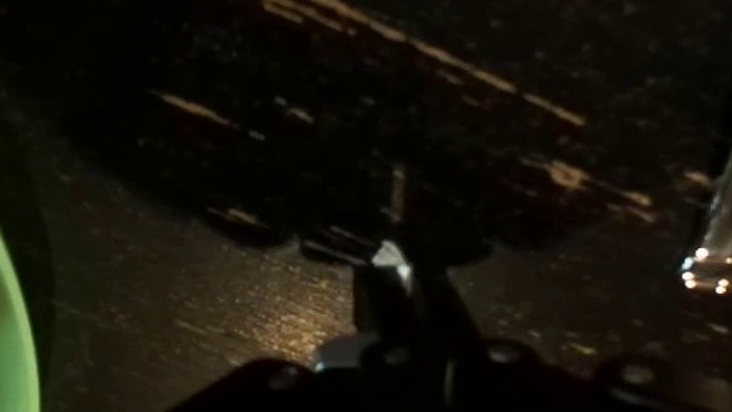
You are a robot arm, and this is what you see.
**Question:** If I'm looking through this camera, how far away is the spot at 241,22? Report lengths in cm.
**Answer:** It's roughly 15.7 cm from the lens.

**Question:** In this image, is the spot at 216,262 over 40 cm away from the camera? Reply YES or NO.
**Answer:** NO

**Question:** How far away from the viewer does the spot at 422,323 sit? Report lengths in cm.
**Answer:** It's roughly 14.4 cm from the lens.

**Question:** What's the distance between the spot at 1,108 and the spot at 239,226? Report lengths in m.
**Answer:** It's about 0.054 m.

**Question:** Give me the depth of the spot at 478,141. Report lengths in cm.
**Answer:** I'd estimate 17.0 cm.

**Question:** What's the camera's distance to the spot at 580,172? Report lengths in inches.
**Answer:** Approximately 6.9 in.

